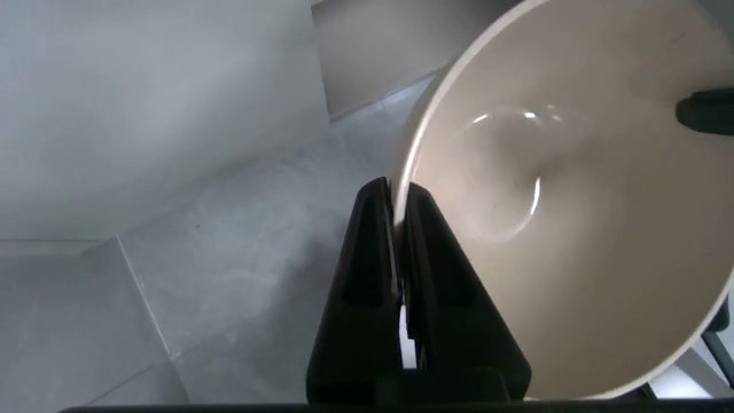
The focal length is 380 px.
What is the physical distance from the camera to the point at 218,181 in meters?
0.582

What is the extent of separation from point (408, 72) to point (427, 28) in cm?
8.3

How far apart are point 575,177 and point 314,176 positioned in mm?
581

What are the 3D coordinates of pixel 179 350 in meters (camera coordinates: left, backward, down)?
(0.339, -0.676, 0.255)

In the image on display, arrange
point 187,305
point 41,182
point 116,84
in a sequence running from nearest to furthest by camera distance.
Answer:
point 116,84, point 41,182, point 187,305

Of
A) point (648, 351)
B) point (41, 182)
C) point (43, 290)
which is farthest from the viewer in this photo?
point (43, 290)

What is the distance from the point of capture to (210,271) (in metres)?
0.691

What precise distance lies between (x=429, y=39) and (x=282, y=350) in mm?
607

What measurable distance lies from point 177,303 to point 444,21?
26.94 inches

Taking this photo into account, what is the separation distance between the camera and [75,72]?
24.3 cm

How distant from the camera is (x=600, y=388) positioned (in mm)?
139

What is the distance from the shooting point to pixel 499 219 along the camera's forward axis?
0.577ft

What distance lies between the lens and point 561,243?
17.7cm

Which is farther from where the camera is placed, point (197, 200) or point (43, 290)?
point (197, 200)

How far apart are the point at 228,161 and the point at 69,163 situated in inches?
8.17

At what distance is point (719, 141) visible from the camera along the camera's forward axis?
0.477 ft

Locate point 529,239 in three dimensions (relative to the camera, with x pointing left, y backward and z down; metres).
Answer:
(-0.079, -0.178, 0.014)

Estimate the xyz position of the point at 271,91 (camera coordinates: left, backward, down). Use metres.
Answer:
(0.100, -0.397, -0.127)

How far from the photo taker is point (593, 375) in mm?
144

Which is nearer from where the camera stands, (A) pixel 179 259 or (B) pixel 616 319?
(B) pixel 616 319

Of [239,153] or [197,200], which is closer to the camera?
[239,153]

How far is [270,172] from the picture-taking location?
2.342 ft

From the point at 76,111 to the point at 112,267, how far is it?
0.450 metres
